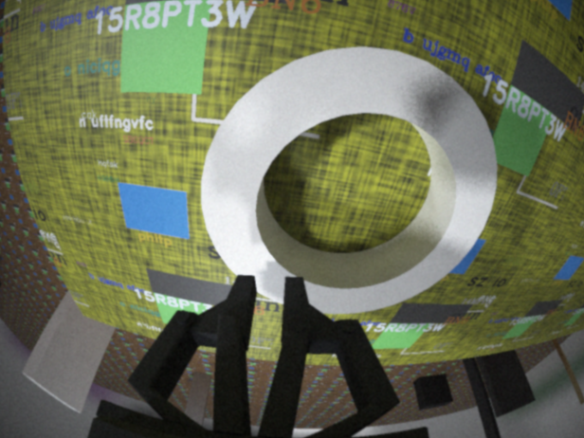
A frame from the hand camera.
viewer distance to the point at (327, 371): 188.0 cm
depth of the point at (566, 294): 17.2 cm
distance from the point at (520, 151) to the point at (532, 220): 5.6 cm
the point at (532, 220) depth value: 12.0 cm
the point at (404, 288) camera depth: 11.6 cm
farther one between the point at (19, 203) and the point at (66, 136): the point at (19, 203)
